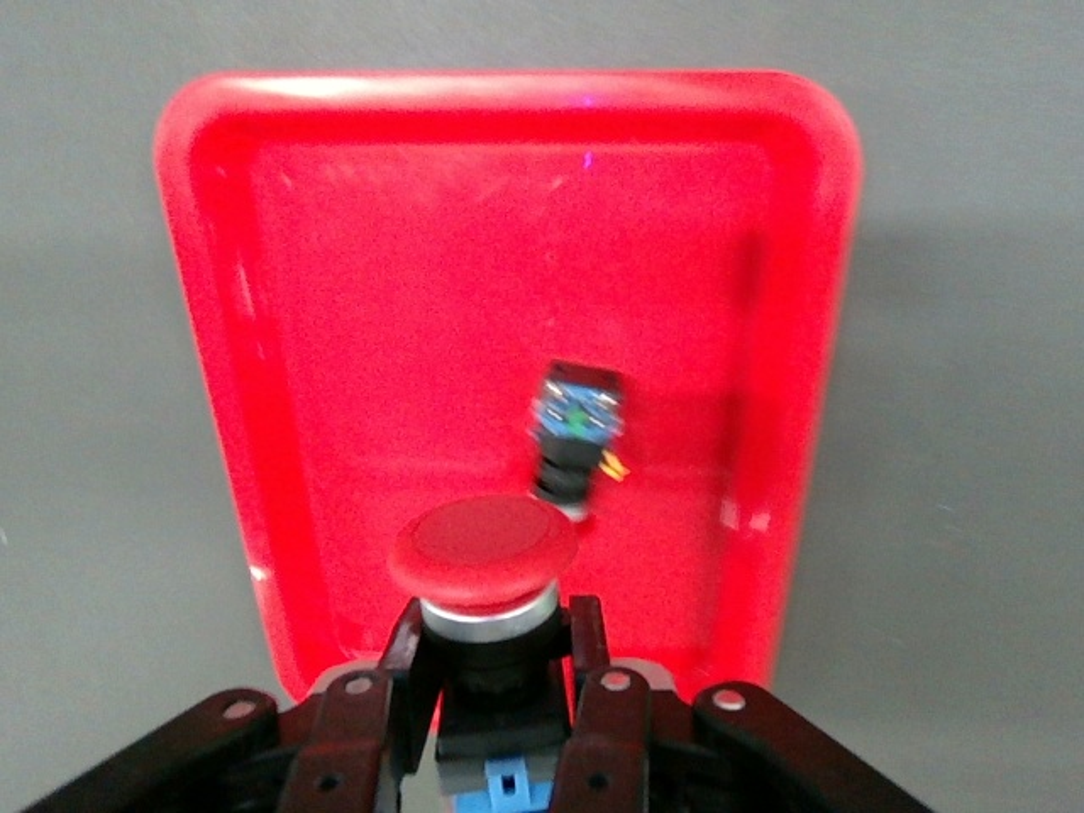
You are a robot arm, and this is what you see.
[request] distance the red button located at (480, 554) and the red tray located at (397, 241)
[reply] about 187 mm
